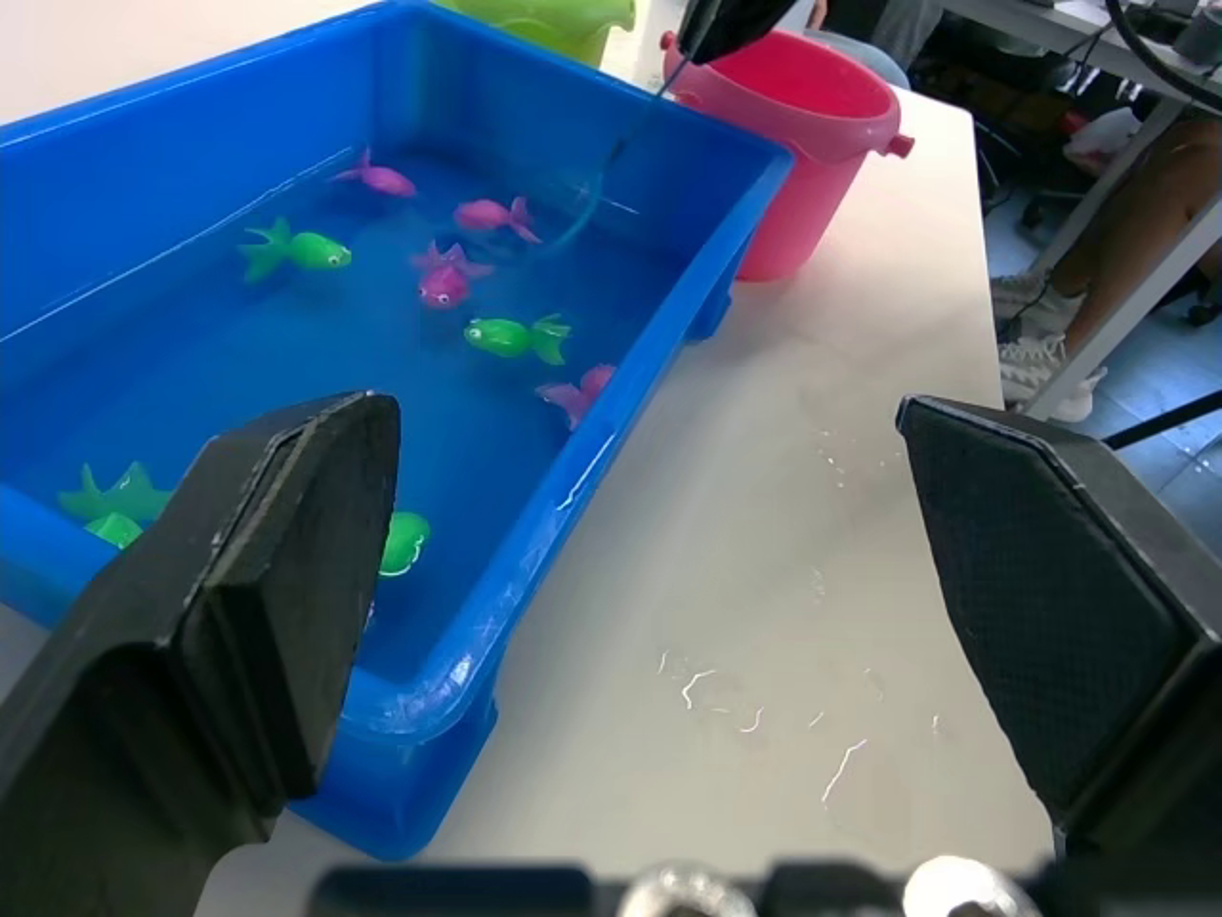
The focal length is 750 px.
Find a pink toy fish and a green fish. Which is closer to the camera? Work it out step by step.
Pink toy fish: at (482, 214), depth ~ 34.3 cm
Green fish: at (316, 253), depth ~ 29.7 cm
Depths: 29.7 < 34.3
Answer: green fish
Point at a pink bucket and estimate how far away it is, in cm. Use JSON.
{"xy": [795, 81], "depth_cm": 40.1}
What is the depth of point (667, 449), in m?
0.294
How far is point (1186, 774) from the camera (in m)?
0.058
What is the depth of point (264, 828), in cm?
6.8
